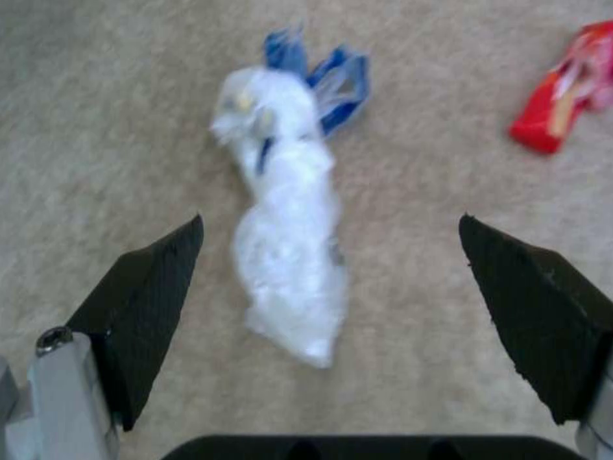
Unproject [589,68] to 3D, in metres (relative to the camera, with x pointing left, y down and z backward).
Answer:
(-0.271, -0.116, -0.298)

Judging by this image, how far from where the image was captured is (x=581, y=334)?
7.2cm

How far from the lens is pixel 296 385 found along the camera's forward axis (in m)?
0.158

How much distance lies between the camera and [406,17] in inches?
12.30

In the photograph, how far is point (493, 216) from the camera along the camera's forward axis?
0.732 ft

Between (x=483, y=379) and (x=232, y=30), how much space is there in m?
0.261

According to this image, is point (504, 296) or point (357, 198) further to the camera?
point (357, 198)

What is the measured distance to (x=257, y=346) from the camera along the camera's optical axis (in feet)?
0.531

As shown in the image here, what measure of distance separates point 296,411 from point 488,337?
0.385 feet

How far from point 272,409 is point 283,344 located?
0.024m

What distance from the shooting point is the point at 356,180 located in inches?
8.51

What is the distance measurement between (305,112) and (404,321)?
11.2cm

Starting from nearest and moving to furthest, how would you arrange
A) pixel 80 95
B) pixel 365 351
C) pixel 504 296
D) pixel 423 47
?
1. pixel 504 296
2. pixel 365 351
3. pixel 80 95
4. pixel 423 47

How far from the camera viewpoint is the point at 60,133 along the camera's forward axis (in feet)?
0.637

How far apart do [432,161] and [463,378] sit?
119 millimetres

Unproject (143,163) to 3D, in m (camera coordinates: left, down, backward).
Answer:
(0.101, -0.031, -0.194)

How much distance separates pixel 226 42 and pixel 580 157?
1.010 feet

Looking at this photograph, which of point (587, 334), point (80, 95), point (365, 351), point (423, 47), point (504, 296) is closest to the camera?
point (587, 334)

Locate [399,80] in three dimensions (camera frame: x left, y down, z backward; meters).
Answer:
(-0.080, -0.097, -0.269)

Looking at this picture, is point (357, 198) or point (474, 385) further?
point (357, 198)

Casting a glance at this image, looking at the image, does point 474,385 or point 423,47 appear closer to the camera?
point 474,385

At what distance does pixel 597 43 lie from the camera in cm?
30.0

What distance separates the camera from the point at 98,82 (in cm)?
21.5
